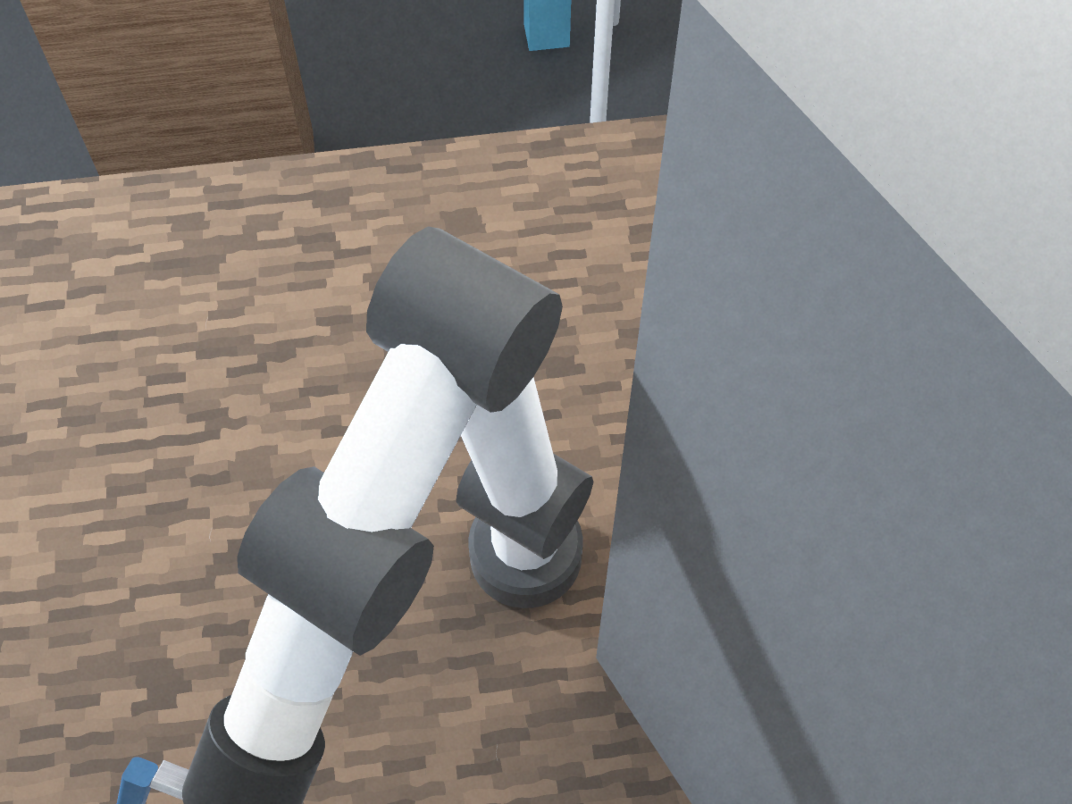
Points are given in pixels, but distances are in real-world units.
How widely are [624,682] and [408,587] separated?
0.313 m

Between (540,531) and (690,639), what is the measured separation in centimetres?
16.7

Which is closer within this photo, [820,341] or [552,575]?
[820,341]

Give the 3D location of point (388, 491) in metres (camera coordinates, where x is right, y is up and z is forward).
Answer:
(-0.070, -0.042, 0.604)

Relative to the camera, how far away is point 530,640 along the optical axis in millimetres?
949

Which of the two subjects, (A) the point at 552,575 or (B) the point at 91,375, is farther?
(B) the point at 91,375

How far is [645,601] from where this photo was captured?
754 millimetres

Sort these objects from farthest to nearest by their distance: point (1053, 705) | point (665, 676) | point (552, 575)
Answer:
point (552, 575) → point (665, 676) → point (1053, 705)

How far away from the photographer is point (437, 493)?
39.73 inches

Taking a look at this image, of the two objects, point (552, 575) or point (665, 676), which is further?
point (552, 575)

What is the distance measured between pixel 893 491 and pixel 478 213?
77.0cm

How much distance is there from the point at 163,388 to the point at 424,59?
1.582 meters

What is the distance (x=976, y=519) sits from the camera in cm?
38.7

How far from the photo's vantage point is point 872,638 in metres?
0.494

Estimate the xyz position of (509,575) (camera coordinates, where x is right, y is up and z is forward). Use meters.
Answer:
(-0.019, -0.127, 0.937)

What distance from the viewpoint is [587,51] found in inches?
98.59

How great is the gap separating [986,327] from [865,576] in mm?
160

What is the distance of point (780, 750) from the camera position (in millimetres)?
660

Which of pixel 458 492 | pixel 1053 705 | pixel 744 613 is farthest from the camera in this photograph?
pixel 458 492

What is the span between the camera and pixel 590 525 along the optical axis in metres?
0.996

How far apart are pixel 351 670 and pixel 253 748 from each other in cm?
29.2

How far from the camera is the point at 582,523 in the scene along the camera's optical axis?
39.23 inches

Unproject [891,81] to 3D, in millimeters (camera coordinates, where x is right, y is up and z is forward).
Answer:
(103, 93, 373)
